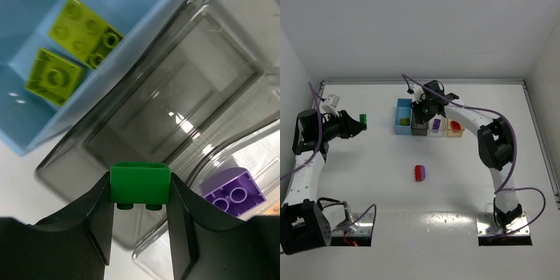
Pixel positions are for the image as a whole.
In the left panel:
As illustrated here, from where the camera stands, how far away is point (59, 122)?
13.1 cm

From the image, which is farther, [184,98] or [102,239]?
[184,98]

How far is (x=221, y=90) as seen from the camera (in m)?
0.182

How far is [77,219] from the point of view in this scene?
0.074 m

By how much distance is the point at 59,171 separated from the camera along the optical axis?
8.13 inches

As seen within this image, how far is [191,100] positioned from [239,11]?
0.073 meters

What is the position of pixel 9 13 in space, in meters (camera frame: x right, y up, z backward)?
(-0.081, 0.079, -0.143)

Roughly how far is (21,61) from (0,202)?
0.432 feet

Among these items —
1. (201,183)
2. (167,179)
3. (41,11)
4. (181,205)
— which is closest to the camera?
(181,205)

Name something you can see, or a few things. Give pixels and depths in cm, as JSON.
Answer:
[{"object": "smoky grey bin", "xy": [175, 111], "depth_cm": 18.8}, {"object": "smaller dark green brick", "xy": [140, 184], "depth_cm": 12.2}, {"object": "purple brick", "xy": [233, 189], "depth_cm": 17.7}]

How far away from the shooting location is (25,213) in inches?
8.61

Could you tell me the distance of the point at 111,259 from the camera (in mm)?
226

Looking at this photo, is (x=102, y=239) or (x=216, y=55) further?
(x=216, y=55)

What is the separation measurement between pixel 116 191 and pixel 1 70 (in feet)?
0.429

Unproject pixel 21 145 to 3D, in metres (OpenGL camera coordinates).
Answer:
(-0.064, -0.003, -0.125)

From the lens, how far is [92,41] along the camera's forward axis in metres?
0.158

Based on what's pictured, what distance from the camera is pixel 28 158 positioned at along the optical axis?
0.205 meters

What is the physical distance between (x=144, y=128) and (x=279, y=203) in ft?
0.455
